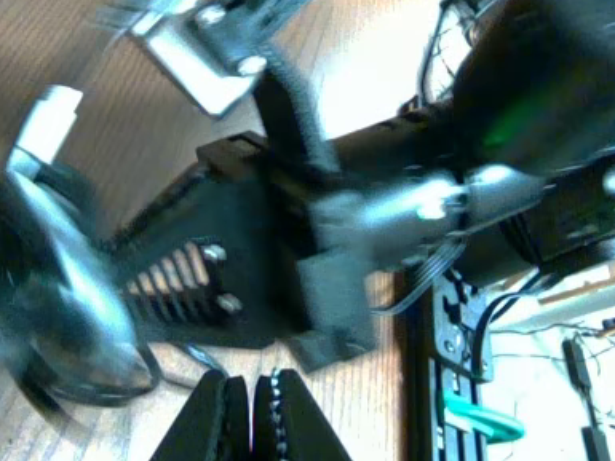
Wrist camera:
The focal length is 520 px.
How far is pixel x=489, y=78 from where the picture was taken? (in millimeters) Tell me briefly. The distance from the camera to pixel x=489, y=78 is 162 millimeters.
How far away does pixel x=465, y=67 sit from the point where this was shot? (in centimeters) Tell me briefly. Measured from the camera, pixel x=465, y=67 is 17.5 centimeters away.
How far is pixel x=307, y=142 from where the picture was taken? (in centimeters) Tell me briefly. The estimated depth of pixel x=307, y=142 from the camera is 16.4 centimeters.
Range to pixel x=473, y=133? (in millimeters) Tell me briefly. The estimated depth of pixel x=473, y=133 from the camera is 178 millimeters.
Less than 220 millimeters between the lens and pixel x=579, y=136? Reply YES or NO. YES
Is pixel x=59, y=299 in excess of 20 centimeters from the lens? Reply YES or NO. NO
